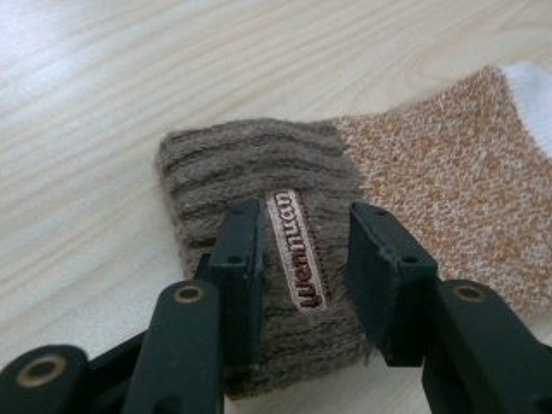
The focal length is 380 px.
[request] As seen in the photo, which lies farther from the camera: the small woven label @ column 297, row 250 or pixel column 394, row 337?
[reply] The small woven label @ column 297, row 250
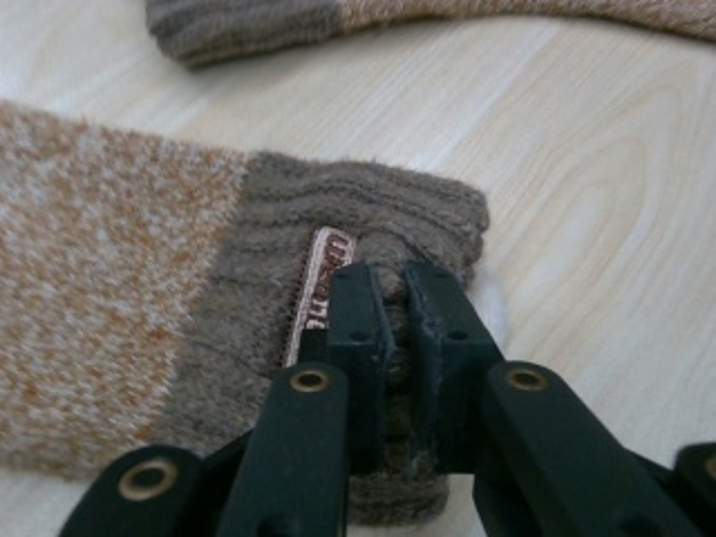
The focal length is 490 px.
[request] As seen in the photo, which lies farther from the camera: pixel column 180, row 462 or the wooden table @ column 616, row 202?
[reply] The wooden table @ column 616, row 202
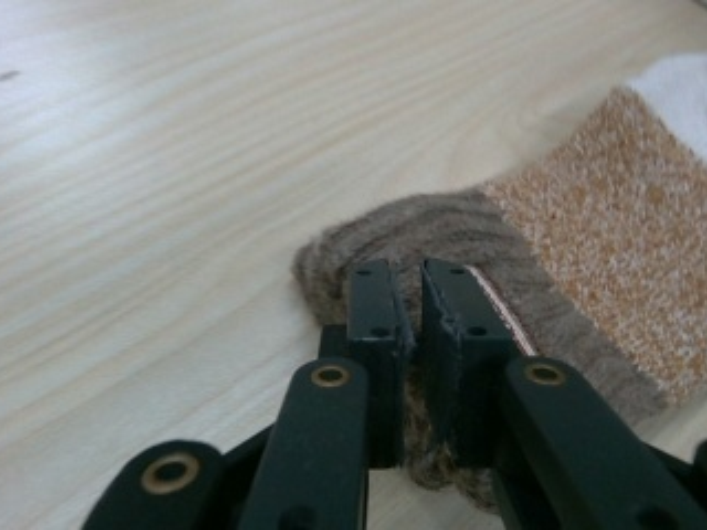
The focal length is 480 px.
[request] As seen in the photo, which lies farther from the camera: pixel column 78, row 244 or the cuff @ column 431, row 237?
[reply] Pixel column 78, row 244
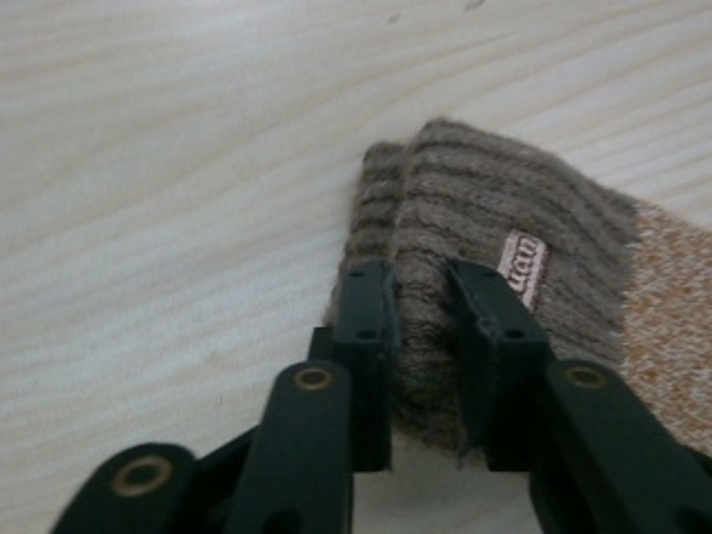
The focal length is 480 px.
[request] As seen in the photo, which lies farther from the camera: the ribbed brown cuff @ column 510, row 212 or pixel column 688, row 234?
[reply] Pixel column 688, row 234
